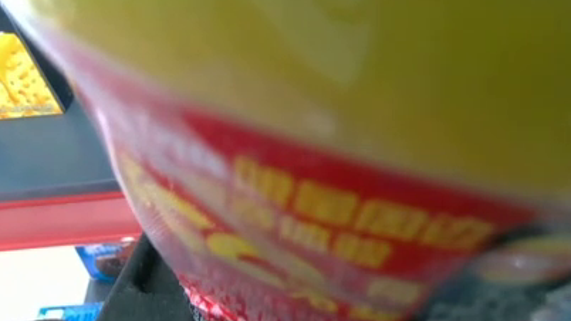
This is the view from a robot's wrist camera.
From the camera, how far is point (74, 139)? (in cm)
I'd say 35.4 centimeters.

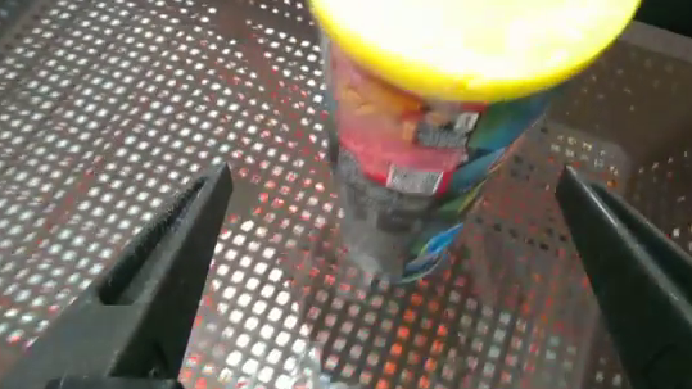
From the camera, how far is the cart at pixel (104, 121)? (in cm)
I'd say 28.9 centimeters.

